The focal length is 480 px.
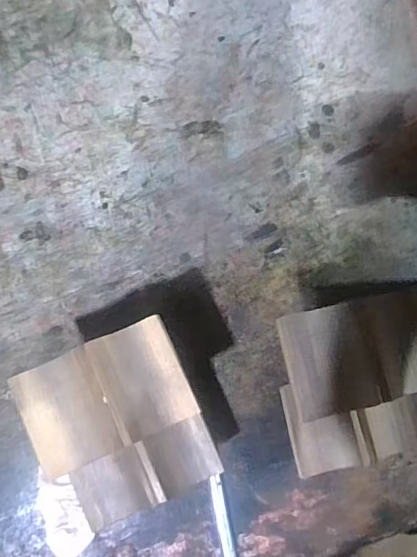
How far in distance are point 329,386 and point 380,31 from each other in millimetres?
381

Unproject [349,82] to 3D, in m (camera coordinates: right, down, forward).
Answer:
(0.141, -0.194, 0.493)

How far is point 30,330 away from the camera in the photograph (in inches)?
16.86

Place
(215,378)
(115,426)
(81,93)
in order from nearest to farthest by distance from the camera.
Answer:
(115,426) → (215,378) → (81,93)

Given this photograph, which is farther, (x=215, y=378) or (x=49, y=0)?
(x=49, y=0)

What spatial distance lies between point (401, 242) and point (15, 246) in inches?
14.43

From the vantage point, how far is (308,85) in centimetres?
49.0

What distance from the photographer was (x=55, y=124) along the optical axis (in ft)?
1.552

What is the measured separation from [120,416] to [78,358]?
4.7 centimetres

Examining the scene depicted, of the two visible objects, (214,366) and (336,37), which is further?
(336,37)

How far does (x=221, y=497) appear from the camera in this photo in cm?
39.9

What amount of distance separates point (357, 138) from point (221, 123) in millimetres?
136

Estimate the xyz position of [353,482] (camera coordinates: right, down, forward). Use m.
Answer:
(0.129, 0.181, 0.417)

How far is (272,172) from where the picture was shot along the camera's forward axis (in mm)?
472

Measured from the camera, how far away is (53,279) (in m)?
0.441

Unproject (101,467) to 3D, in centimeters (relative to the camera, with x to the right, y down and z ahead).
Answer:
(-8.0, 14.2, 35.1)

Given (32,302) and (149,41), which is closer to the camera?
(32,302)

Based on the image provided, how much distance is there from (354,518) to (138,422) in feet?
0.758

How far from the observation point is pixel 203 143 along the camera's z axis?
47.5 centimetres

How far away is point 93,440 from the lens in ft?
1.008

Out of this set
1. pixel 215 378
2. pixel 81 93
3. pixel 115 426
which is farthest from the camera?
pixel 81 93

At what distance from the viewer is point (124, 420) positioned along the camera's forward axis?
12.08 inches

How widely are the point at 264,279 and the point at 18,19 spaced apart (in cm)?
35.1
